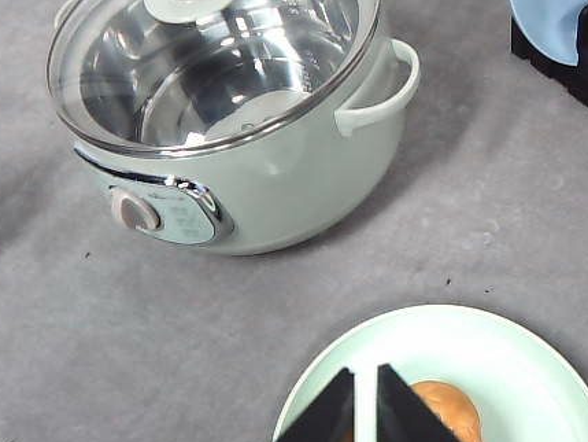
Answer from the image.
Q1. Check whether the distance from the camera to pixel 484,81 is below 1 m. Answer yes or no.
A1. yes

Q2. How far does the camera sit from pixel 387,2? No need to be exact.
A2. 62 cm

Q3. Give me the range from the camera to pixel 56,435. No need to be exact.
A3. 45 cm

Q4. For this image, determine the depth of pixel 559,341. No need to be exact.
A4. 39 cm

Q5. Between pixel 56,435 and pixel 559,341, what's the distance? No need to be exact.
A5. 35 cm

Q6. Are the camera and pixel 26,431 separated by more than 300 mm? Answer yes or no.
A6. yes

